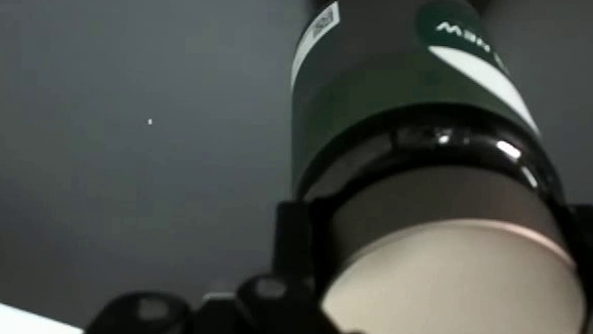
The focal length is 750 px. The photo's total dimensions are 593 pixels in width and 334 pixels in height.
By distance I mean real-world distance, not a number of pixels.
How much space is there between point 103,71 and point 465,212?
192 millimetres

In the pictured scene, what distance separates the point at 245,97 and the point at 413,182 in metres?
0.16

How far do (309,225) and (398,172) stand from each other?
0.02m

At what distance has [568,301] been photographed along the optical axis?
0.469 ft

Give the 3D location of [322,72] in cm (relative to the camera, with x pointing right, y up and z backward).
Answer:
(0.7, 2.5, -19.6)

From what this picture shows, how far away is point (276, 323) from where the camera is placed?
11.3 centimetres

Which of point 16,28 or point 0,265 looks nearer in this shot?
point 16,28

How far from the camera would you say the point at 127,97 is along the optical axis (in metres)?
0.30

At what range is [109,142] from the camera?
1.011ft

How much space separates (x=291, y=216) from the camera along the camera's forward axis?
0.504ft

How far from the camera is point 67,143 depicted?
1.015 ft

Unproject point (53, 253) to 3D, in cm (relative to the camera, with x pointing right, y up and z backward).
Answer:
(-11.1, -4.0, -34.5)

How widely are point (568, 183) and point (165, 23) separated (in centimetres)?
17.4

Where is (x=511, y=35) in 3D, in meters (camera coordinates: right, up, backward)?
(0.078, 0.048, -0.272)

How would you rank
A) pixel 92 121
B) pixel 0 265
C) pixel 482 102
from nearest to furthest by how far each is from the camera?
pixel 482 102 → pixel 92 121 → pixel 0 265

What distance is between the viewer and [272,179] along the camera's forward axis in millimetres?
315

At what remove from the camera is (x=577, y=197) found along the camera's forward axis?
12.28 inches

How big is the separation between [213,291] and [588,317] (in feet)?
0.75

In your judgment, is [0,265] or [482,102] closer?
[482,102]

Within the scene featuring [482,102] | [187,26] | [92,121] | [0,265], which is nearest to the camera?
[482,102]

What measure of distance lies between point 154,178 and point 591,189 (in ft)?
0.60

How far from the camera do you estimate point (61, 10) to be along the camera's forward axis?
10.87 inches
